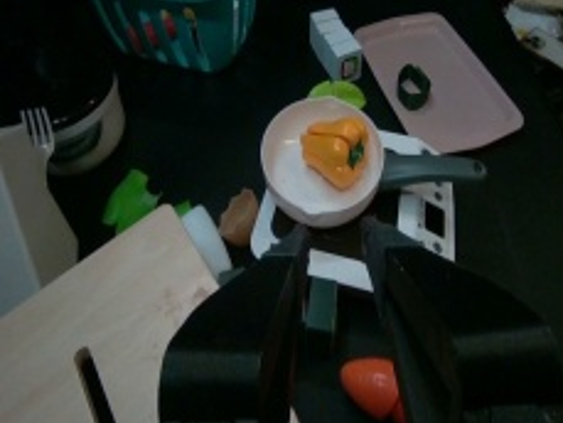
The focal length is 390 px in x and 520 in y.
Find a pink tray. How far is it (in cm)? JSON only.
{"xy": [463, 109], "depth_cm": 48.3}
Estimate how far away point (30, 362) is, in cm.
20.1
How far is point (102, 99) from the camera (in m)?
0.406
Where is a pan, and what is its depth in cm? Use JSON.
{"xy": [296, 188], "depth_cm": 36.2}
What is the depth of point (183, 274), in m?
0.229
